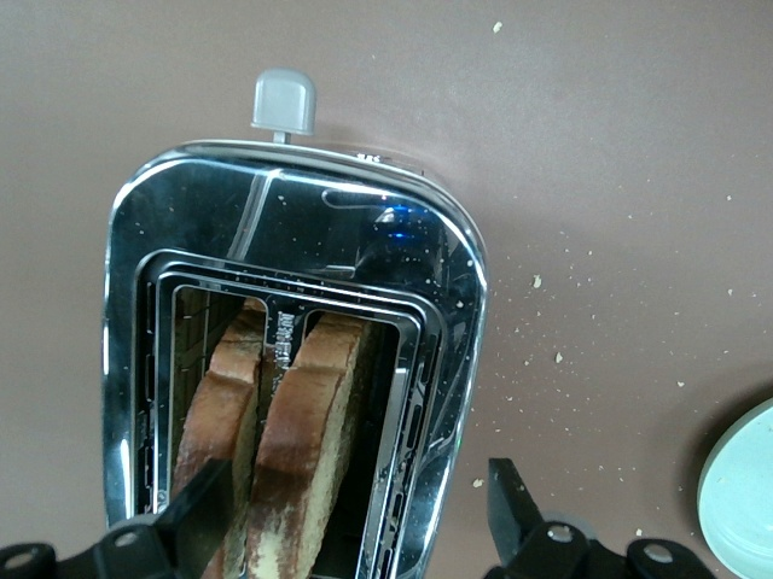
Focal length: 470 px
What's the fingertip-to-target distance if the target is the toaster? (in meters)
~0.086 m.
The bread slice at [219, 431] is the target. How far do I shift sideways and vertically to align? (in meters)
0.046 m left; 0.018 m up.
